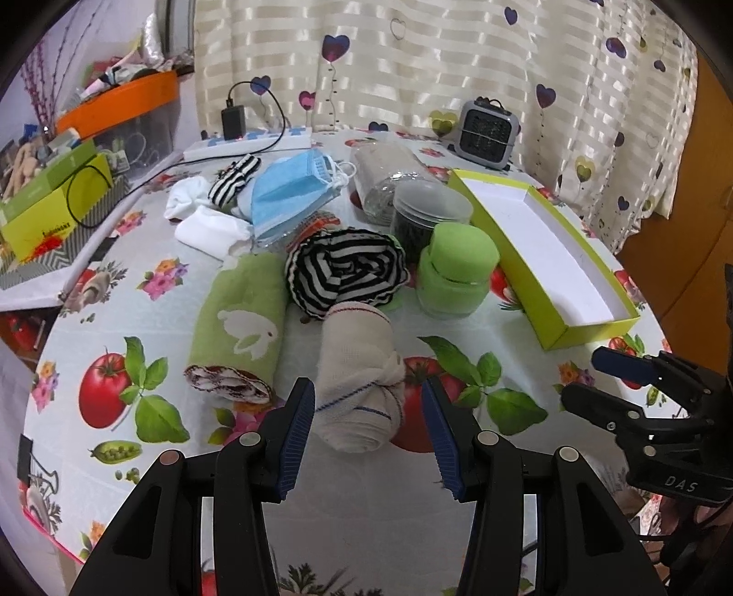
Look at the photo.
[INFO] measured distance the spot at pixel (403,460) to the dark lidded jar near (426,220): 16.9 cm
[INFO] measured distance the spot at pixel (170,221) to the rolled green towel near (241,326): 23.9 cm
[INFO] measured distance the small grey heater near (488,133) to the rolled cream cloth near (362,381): 54.4 cm
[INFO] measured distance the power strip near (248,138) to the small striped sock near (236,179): 28.5 cm
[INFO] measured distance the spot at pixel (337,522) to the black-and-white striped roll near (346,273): 16.1 cm
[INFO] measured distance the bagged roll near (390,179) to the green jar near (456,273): 12.4 cm
